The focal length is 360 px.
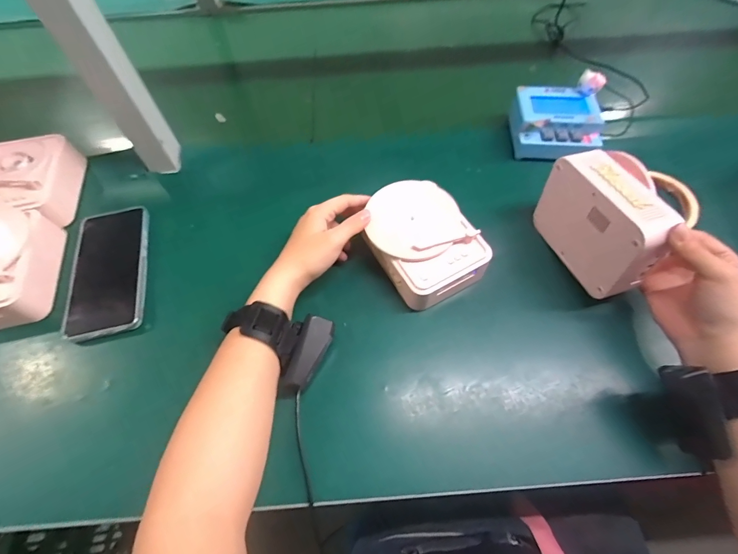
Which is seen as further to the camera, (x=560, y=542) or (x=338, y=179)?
(x=338, y=179)

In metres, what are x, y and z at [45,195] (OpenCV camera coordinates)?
(-0.385, -0.097, 0.431)

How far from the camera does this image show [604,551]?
0.407m

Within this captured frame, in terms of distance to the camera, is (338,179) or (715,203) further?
(338,179)

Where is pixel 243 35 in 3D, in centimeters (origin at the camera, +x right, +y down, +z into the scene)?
(-26.3, -50.7, 76.2)

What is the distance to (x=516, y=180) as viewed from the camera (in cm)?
54.2

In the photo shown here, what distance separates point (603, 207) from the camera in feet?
1.082

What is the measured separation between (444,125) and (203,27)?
545 mm

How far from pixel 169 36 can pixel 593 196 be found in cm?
84.4

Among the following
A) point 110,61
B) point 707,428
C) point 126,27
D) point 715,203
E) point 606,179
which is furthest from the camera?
point 126,27

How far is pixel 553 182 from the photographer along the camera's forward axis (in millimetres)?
383

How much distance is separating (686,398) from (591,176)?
0.664 feet

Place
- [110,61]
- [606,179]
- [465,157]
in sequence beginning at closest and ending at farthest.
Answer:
[606,179], [110,61], [465,157]

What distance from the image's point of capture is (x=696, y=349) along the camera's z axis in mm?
314

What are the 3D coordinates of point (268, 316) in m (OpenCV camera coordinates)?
(-0.091, 0.035, 0.327)

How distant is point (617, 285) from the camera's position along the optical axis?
1.127 ft

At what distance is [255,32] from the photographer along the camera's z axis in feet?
2.480

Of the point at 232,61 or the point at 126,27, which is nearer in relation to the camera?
the point at 126,27

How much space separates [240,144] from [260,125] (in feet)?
0.221

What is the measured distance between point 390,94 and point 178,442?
66.7cm

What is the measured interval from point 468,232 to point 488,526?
337 millimetres

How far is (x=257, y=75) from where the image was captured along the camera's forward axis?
0.817 metres

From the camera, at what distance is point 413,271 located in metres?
0.367
